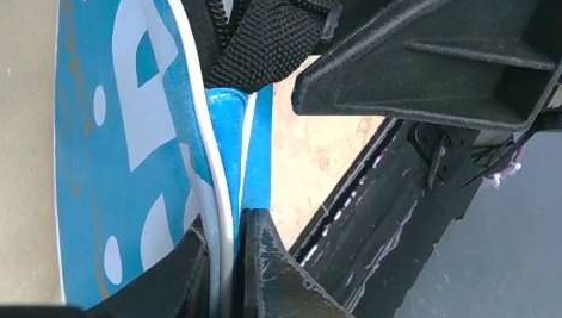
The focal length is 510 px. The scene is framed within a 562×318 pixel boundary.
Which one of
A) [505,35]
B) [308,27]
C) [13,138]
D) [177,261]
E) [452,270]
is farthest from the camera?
[452,270]

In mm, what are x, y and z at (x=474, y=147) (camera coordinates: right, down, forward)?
(201, -13, 540)

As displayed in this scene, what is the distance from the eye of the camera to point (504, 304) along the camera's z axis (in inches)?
22.61

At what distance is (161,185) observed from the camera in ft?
0.512

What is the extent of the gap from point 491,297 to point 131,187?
1.622ft

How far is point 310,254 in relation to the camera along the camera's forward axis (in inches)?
17.11

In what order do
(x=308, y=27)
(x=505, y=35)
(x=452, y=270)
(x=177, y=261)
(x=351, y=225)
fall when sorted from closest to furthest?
1. (x=177, y=261)
2. (x=308, y=27)
3. (x=505, y=35)
4. (x=351, y=225)
5. (x=452, y=270)

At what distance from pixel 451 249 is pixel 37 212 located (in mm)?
393

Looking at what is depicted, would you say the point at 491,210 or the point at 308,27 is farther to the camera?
the point at 491,210

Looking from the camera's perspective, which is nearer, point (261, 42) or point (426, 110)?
point (261, 42)

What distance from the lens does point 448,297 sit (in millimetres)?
522

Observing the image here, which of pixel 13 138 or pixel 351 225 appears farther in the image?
pixel 351 225

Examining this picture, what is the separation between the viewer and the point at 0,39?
0.307 meters

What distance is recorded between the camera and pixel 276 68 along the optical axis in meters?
0.122

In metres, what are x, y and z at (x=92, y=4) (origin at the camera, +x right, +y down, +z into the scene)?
(-0.079, -0.065, 0.208)

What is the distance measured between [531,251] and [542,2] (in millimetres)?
525

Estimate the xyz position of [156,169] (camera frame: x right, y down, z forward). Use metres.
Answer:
(-0.038, 0.003, 0.158)

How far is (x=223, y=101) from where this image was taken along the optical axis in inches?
4.65

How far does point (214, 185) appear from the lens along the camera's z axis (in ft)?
0.370

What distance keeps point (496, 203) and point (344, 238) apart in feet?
0.733

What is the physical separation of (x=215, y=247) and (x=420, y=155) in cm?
42.9

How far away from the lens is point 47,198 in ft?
1.049

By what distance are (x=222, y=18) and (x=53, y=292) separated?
26.6 cm
